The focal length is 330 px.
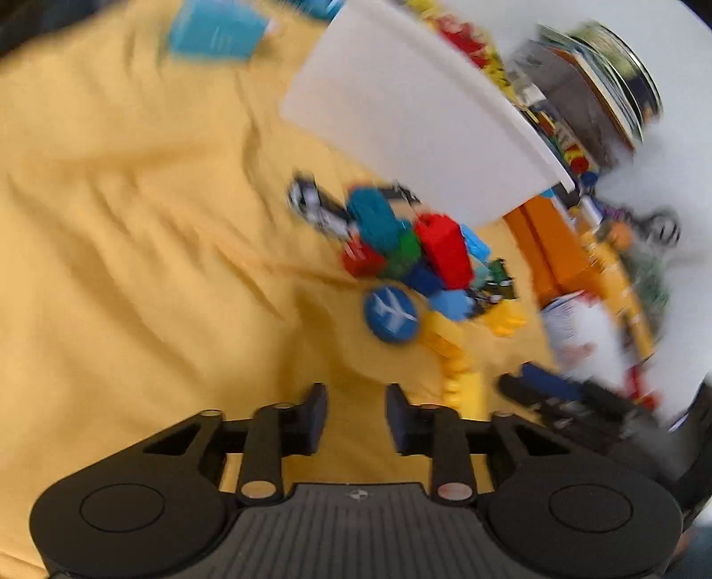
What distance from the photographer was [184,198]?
146 millimetres

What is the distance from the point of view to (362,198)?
0.21 metres

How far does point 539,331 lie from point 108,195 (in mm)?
422

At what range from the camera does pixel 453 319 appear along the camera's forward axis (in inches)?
9.42

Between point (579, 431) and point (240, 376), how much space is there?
0.636ft

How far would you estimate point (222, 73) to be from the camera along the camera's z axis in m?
0.20

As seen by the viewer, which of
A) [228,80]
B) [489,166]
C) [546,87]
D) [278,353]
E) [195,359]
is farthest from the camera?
[546,87]

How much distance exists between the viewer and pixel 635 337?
0.39m

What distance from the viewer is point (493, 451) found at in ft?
0.27

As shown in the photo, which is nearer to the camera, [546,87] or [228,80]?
[228,80]

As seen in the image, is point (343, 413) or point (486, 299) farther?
point (486, 299)

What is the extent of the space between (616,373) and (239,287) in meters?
0.43

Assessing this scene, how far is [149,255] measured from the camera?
12.1 cm

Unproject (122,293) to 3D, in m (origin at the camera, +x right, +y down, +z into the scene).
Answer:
(-0.093, -0.010, 0.108)

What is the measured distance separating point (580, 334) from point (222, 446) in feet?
1.43

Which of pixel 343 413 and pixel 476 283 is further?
pixel 476 283

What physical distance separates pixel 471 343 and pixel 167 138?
258 millimetres

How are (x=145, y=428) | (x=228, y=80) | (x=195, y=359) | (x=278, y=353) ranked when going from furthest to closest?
1. (x=228, y=80)
2. (x=278, y=353)
3. (x=195, y=359)
4. (x=145, y=428)

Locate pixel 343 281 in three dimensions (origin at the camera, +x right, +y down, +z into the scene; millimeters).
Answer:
(-7, -21, 198)

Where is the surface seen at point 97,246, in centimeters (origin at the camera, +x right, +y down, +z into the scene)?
(-10.8, -2.9, 10.6)

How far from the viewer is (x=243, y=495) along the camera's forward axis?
0.191 feet

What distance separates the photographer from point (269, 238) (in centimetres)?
17.1

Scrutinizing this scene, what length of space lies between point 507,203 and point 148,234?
0.30 m
